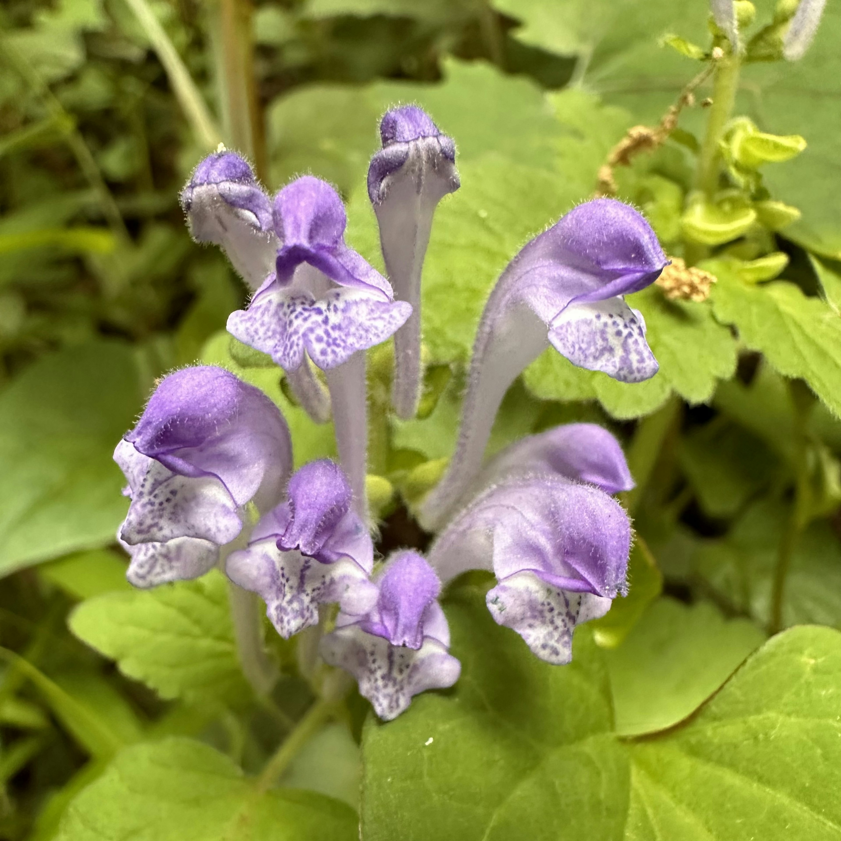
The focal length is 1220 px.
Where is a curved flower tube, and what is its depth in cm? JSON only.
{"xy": [324, 312], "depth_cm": 6.8}
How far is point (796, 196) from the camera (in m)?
0.100
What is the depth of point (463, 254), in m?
0.094
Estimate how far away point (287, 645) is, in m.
0.090
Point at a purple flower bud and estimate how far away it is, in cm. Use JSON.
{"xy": [559, 317], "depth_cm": 7.3}
